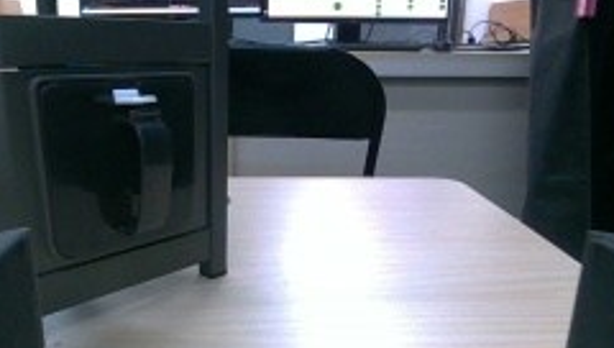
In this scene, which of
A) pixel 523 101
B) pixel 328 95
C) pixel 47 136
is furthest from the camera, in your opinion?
pixel 523 101

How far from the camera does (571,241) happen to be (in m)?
1.325

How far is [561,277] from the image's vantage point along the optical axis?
0.954ft

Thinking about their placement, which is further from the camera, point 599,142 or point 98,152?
point 599,142

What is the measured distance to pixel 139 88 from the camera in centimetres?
20.3

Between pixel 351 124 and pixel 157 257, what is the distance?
2.494ft

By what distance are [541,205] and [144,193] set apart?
4.332 ft

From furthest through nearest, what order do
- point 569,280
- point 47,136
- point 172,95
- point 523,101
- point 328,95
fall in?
point 523,101 > point 328,95 > point 569,280 > point 172,95 > point 47,136

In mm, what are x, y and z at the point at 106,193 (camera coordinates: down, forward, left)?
(7, 198, 74)

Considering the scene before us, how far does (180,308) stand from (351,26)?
5.919 ft

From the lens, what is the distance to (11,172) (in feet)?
0.562

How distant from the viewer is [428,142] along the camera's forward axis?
1704 mm

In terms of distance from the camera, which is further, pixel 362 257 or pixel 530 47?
pixel 530 47

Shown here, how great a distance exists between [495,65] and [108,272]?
1611 mm

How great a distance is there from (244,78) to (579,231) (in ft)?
2.784

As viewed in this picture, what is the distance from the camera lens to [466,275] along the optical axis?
28.4 centimetres

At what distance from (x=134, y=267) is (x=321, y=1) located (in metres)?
1.760

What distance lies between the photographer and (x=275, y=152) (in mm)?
1362

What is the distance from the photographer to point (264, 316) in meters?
0.226

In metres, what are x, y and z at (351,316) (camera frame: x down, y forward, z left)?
(0.059, 0.231, -0.018)

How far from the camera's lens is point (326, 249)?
1.027 ft

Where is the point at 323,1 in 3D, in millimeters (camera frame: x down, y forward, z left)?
(-559, 1868, -49)

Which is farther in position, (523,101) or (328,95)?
(523,101)
